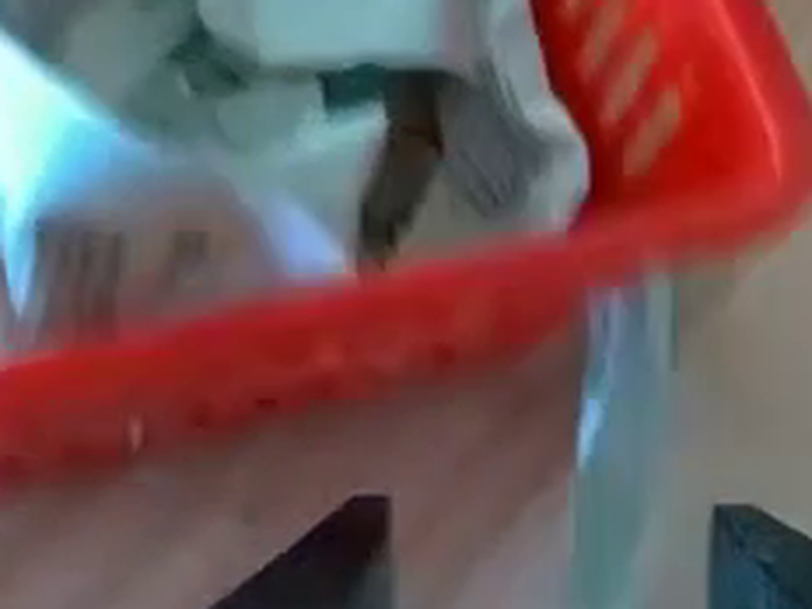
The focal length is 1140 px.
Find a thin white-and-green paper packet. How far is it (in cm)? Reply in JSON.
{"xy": [617, 481], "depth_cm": 14.1}
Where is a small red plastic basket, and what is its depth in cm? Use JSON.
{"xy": [701, 61], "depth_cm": 10.2}
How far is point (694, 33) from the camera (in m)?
0.103
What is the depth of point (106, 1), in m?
0.107
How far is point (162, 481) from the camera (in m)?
0.137
